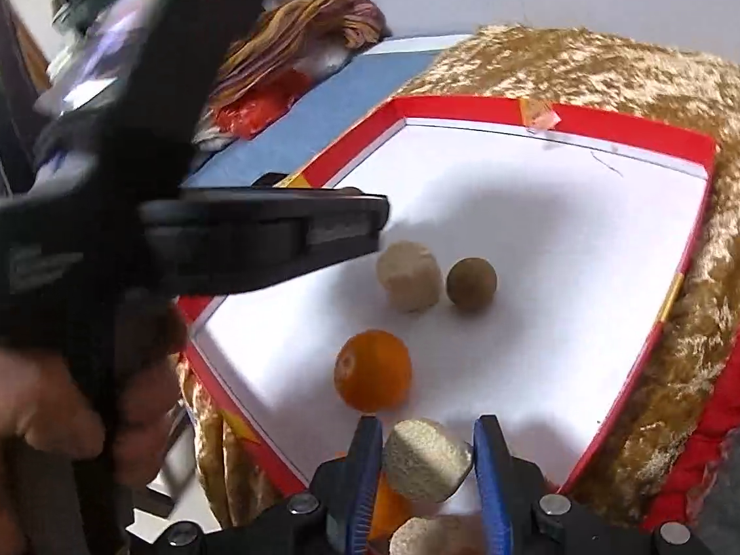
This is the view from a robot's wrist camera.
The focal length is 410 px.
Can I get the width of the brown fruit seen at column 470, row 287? 2.2 centimetres
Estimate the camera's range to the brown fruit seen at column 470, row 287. 17.3 centimetres
